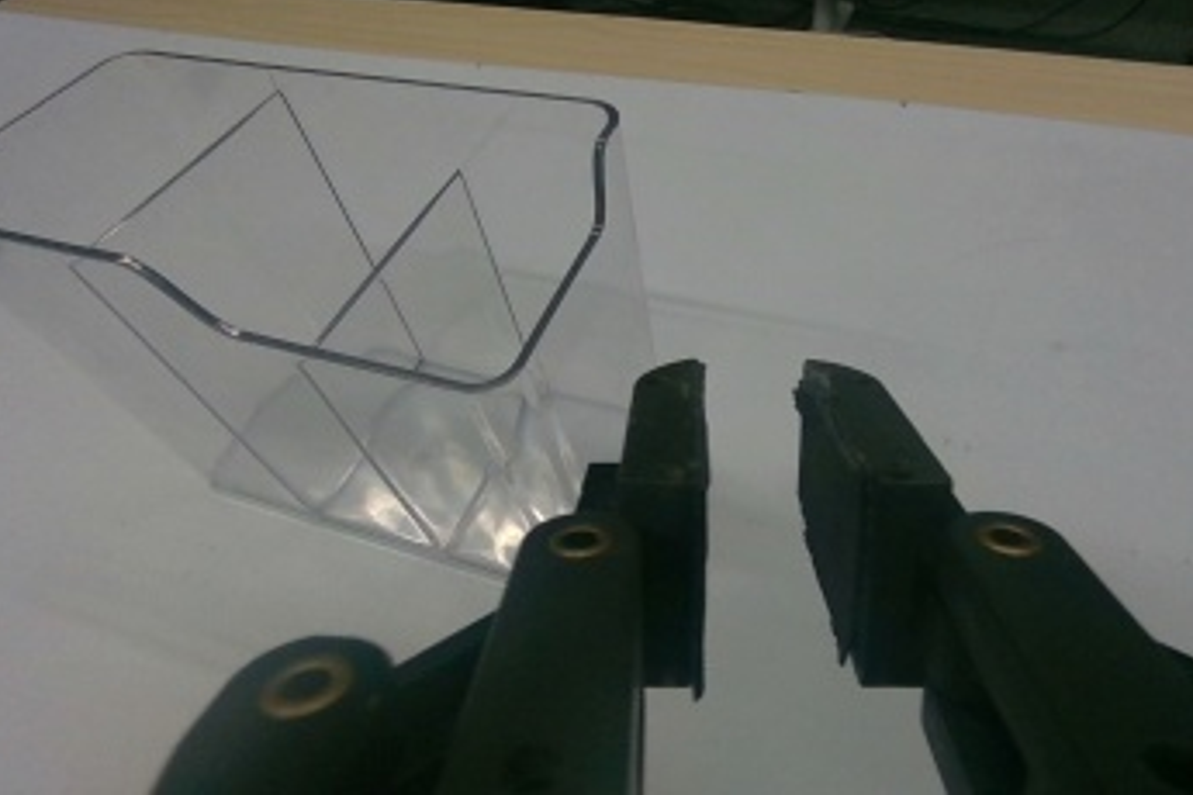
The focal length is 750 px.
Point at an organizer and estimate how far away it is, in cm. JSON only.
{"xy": [319, 250], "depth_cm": 20.6}
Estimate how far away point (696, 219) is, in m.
0.279
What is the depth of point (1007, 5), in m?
1.538
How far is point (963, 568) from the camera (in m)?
0.067
